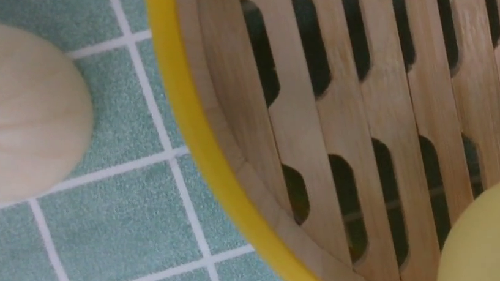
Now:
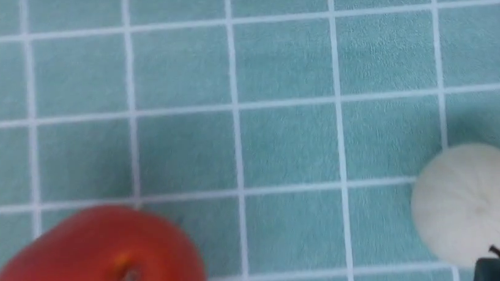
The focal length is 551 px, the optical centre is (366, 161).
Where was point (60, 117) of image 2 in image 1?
out of view
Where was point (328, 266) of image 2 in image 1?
out of view
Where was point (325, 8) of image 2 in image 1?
out of view
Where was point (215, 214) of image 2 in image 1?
out of view
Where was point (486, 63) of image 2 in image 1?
out of view
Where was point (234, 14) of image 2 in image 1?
out of view
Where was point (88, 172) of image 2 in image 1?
out of view
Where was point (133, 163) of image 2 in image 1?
out of view
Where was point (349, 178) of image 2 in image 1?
out of view
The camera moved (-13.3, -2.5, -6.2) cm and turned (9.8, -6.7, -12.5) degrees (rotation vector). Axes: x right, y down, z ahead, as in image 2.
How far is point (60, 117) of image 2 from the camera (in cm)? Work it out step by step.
Same point in image 1: out of view, so can't triangulate
Depth by eye ≈ 26.7 cm
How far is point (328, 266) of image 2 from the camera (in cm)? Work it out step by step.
Same point in image 1: out of view, so can't triangulate
Depth by eye ≈ 25.9 cm
